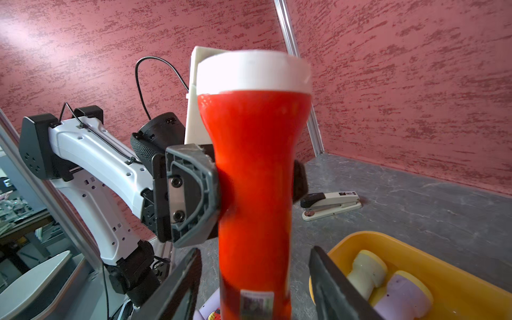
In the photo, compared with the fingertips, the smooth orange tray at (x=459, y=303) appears lower.
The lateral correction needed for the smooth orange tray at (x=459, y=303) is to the right.
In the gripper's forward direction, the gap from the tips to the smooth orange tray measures 7 centimeters.
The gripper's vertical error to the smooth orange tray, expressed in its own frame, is 17 centimeters down.
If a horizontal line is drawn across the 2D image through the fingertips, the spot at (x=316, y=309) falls below it.
